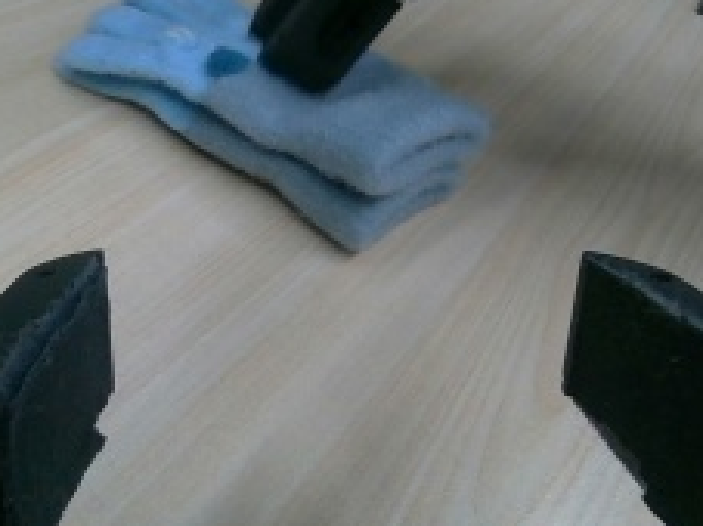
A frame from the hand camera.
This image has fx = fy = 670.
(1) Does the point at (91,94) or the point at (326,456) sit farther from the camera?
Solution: The point at (91,94) is further.
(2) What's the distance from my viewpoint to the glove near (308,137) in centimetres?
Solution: It's 18.6cm away.
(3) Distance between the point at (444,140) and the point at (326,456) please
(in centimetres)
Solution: 9.9cm or so.
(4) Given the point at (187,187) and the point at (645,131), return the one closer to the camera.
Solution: The point at (187,187) sits closer.
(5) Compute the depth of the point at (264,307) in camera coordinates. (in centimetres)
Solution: It's about 17.4cm away.
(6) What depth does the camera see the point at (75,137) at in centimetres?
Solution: Close to 19.6cm.
